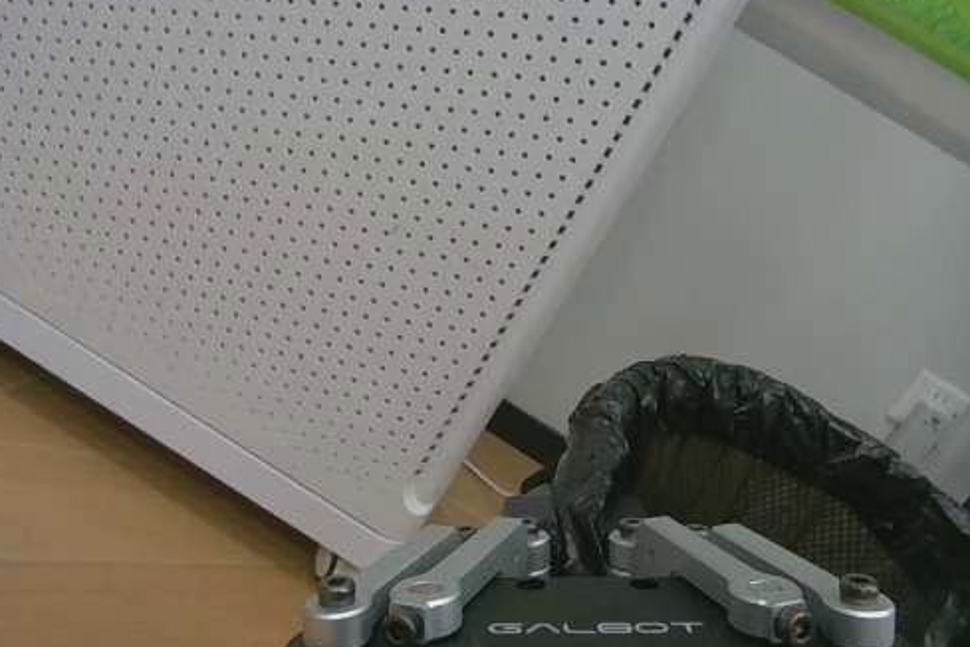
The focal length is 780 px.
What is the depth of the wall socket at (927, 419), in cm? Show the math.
Actual size ≈ 7.9 cm
Edges: (901, 398), (947, 436)
Size in the image = √((947 - 901)² + (436 - 398)²) = 60 px
Distance = focal length · actual size / size in the image = 780 · 7.9 / 60 = 102.7 cm
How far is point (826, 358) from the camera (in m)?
1.111
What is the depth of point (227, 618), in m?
0.667
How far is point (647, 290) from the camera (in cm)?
113.7
